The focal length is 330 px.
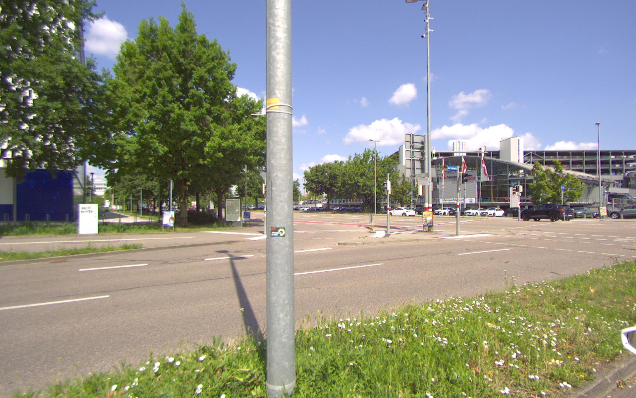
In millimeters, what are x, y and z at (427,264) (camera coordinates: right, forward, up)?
(2625, 8017, -1485)

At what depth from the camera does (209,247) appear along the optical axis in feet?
38.1

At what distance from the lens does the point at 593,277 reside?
581 cm

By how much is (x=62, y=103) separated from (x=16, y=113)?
207 cm

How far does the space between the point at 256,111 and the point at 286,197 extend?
644mm

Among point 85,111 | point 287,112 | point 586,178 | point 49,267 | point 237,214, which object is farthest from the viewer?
point 586,178

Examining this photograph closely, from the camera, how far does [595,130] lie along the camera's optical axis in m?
36.2

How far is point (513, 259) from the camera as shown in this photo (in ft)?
28.5

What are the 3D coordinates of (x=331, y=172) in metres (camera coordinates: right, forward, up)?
(2.47, 76.05, 6.46)

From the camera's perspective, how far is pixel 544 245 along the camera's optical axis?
11748 millimetres

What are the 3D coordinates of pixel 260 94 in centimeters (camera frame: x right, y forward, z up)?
(-39, 212, 67)

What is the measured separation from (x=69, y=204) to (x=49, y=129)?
1428 cm

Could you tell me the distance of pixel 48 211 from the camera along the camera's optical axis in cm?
3051

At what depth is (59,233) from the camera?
15.4 meters

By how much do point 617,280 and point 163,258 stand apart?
10.2m

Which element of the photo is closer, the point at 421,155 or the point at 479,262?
the point at 479,262

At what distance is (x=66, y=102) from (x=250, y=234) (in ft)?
39.1

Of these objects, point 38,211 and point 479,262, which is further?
point 38,211

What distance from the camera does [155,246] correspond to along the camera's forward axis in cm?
1241

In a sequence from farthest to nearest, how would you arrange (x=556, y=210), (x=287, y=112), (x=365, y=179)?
1. (x=365, y=179)
2. (x=556, y=210)
3. (x=287, y=112)

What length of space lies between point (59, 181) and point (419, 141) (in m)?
32.8

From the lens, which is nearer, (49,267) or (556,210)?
(49,267)

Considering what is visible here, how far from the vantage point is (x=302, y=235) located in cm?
1715
